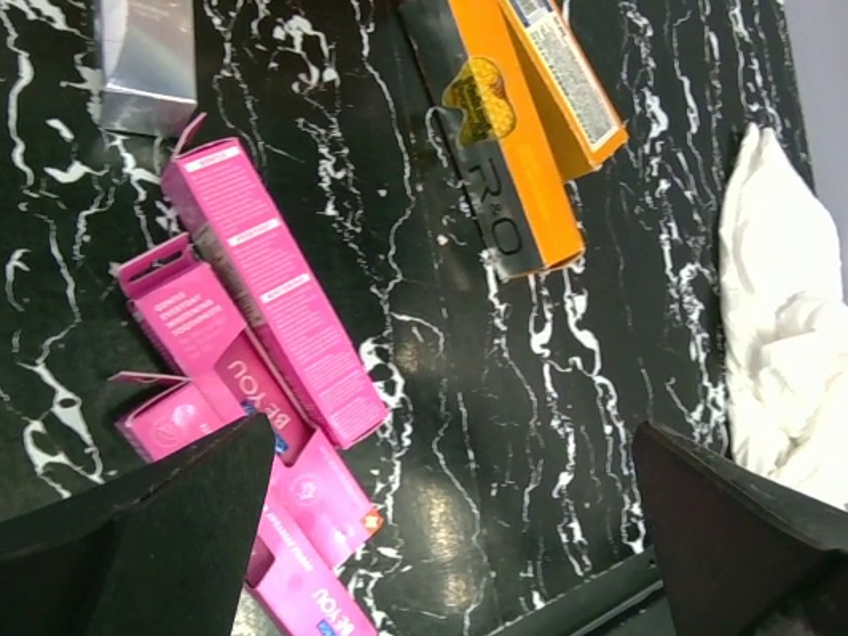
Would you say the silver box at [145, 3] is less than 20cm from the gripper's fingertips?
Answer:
no
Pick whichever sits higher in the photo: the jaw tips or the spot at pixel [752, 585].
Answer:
the jaw tips
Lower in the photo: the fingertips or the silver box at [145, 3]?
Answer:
the fingertips
